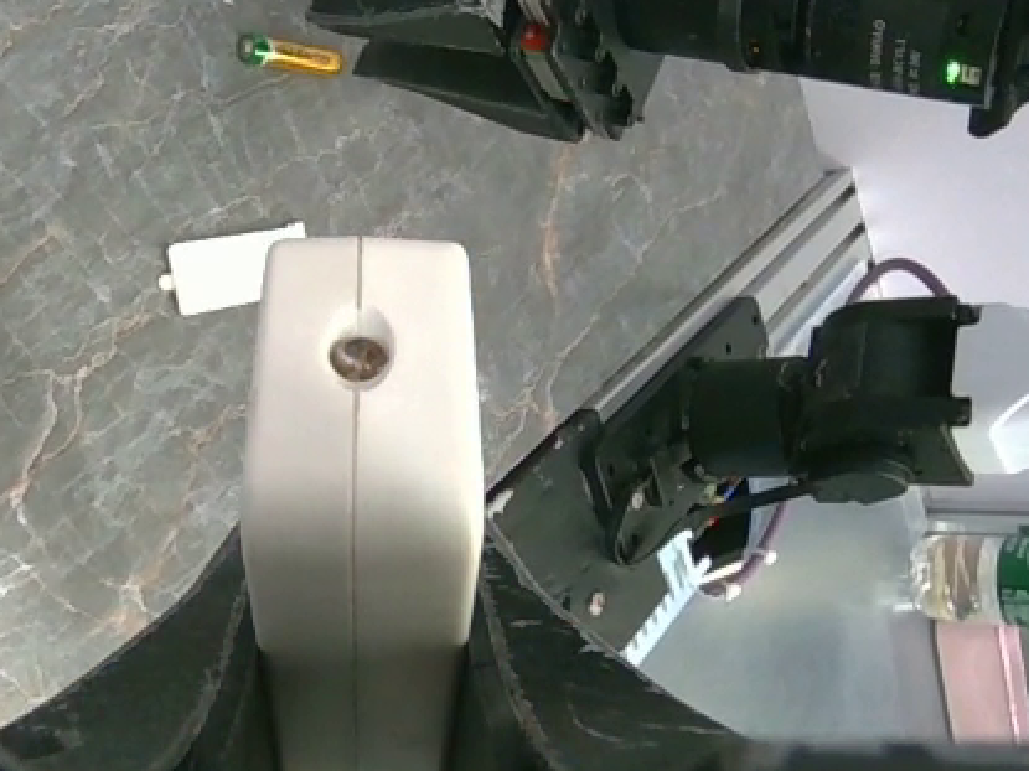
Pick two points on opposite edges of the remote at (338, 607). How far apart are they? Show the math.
Physical span ≈ 1.9 cm
Edges: (251, 607), (472, 607)
Span in pixels = 472 - 251 = 221 px
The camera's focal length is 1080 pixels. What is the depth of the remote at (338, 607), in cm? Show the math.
Distance = focal length * physical span / span in pixels = 1080 * 1.9 / 221 = 9.3 cm
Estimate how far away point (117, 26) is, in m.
0.345
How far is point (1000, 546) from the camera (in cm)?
77.3
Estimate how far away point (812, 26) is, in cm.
28.6
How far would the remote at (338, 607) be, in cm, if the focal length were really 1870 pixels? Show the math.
Distance = focal length * physical span / span in pixels = 1870 * 1.9 / 221 = 16.1 cm
